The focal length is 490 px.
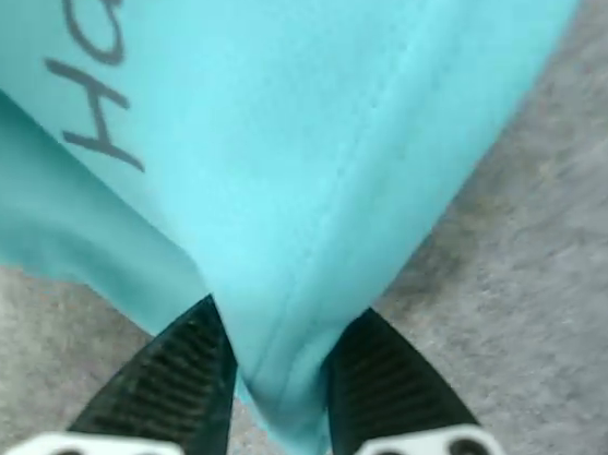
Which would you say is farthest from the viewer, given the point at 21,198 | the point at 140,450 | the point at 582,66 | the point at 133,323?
the point at 133,323

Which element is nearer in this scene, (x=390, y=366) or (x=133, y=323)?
(x=390, y=366)

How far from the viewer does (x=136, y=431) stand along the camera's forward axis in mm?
80

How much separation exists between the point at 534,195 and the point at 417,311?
2.14 inches

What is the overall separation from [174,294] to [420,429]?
0.10 metres

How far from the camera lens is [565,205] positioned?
0.493 feet

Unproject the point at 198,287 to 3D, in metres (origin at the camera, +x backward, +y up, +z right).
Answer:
(-0.160, -0.019, -0.034)

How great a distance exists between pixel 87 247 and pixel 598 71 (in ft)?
0.52

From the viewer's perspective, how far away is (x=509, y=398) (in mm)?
188

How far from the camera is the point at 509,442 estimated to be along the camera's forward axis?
199mm

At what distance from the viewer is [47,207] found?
0.508ft

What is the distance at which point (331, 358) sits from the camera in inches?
4.11

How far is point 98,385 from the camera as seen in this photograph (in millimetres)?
201

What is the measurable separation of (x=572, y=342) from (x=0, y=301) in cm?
20.6

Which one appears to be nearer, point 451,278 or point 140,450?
point 140,450

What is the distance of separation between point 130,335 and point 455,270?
0.12m

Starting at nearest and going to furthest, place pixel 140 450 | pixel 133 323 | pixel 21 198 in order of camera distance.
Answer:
pixel 140 450 < pixel 21 198 < pixel 133 323

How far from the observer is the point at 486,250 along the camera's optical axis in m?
0.16

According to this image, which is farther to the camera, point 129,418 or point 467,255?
point 467,255

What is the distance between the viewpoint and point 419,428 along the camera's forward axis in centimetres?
8.2

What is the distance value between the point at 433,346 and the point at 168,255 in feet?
0.32

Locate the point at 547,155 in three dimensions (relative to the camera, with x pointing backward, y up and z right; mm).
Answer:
(-143, 21, 71)

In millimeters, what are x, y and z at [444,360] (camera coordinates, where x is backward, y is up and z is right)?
(-182, -49, 52)
